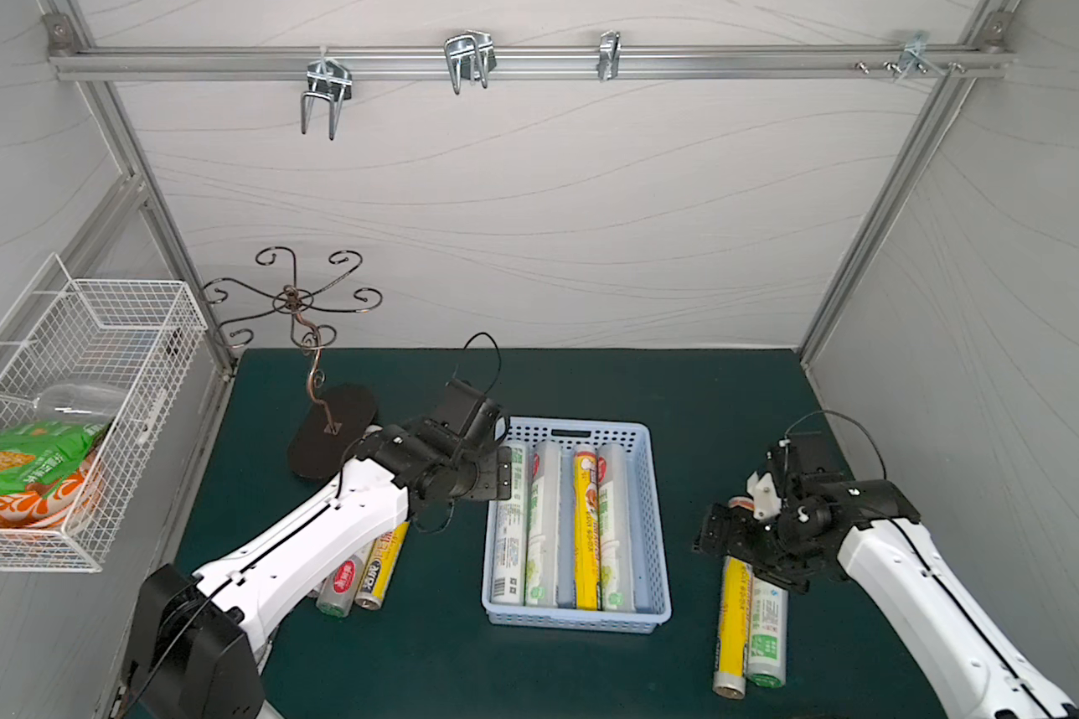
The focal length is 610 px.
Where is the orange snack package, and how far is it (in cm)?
(45, 506), 63.6 cm
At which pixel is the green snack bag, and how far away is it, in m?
(36, 459), 0.554 m
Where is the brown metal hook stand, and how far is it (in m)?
(325, 289), 0.882 m
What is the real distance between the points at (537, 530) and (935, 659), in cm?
53.9
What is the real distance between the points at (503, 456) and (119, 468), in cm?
42.2
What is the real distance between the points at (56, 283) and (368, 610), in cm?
59.0
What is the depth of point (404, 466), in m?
0.566
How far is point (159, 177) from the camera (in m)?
0.964
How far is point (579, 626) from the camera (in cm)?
86.9
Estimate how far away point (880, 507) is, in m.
0.558
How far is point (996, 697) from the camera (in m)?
0.421
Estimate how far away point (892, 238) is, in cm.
103.6
